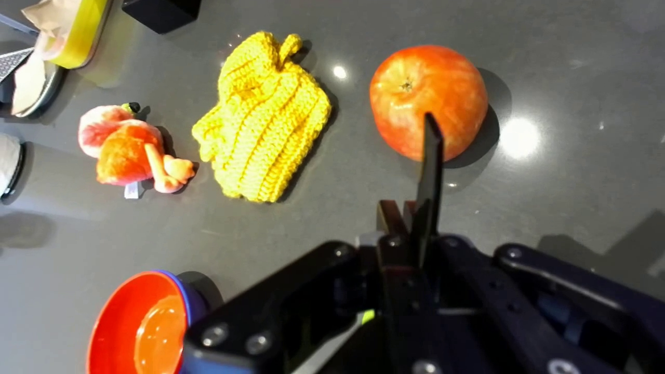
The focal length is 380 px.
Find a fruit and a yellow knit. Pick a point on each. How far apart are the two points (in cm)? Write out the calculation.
Fruit: at (426, 81), depth ≈ 26.8 cm
Yellow knit: at (255, 134), depth ≈ 39.7 cm
Offset across the image ≈ 14.8 cm
Depth offset = 39.7 − 26.8 = 12.9 cm
Straight-line distance = √(offset across the image² + depth offset²) = √(14.8² + 12.9²) = 19.6 cm
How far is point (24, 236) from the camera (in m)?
0.74
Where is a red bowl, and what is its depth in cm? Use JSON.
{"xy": [139, 328], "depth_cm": 44.9}
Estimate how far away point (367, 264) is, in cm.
12.3
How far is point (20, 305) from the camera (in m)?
0.68
